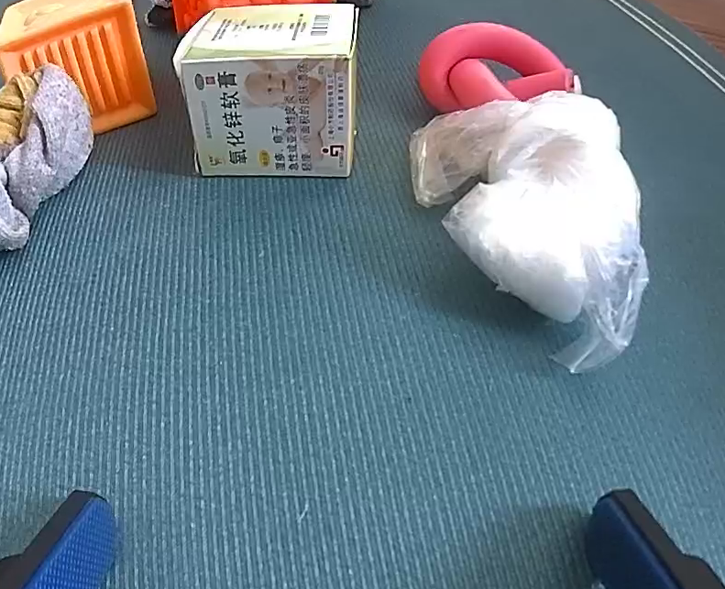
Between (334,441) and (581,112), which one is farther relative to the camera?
(581,112)

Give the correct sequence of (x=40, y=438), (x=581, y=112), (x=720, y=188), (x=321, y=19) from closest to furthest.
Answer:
(x=40, y=438) < (x=581, y=112) < (x=321, y=19) < (x=720, y=188)

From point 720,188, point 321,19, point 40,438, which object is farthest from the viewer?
point 720,188

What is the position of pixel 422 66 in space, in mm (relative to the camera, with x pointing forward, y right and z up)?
(194, 22, 84)

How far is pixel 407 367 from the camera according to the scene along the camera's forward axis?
0.134m

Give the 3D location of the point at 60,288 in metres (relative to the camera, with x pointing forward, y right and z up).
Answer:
(0.149, -0.089, 0.003)

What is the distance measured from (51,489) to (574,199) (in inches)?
5.59

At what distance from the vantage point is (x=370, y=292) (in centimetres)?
14.9

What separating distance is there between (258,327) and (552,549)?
88 millimetres

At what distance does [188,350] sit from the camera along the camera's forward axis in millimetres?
136

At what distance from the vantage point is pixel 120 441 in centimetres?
11.9

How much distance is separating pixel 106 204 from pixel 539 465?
0.152 metres

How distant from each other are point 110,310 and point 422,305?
0.278ft

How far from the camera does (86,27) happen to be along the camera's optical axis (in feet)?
0.557

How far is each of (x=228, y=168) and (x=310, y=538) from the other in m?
0.119

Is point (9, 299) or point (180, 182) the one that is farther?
point (180, 182)

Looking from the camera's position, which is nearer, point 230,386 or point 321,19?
point 230,386

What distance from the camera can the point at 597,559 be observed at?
0.099 metres

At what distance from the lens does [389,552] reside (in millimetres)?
105

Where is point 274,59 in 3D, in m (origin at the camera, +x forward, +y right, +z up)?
(0.147, -0.024, 0.066)

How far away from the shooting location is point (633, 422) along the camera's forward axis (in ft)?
0.409

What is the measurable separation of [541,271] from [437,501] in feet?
0.188

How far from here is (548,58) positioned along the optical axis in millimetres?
189
